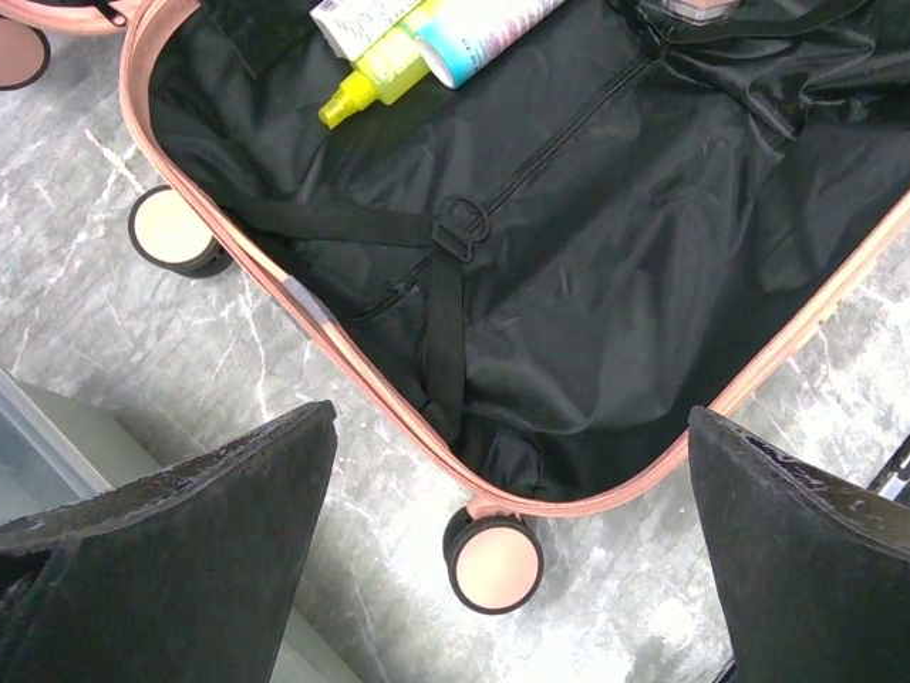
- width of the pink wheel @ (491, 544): 5 cm
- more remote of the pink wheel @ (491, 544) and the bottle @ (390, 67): the bottle
